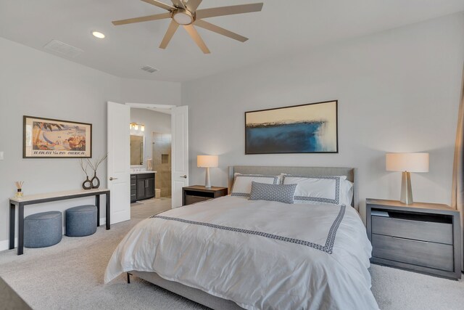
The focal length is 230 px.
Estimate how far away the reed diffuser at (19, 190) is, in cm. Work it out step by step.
Opposite edges: (19, 180), (19, 197)
True size ≈ 23.7 cm
Apparent size = 197 - 180 = 17 px
Distance from the camera = focal length × true size / apparent size = 230 × 23.7 / 17 = 320.6 cm
